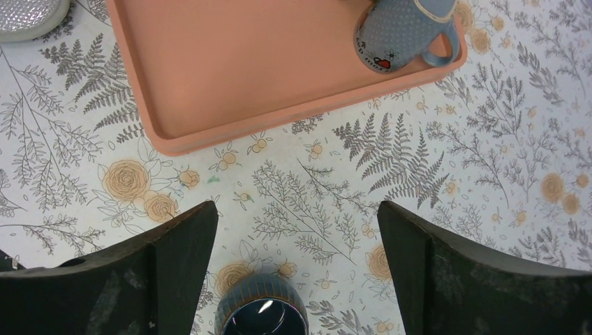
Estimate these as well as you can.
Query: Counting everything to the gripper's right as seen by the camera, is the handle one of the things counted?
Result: yes
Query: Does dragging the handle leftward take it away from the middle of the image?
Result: no
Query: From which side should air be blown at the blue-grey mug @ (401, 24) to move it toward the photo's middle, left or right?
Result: right
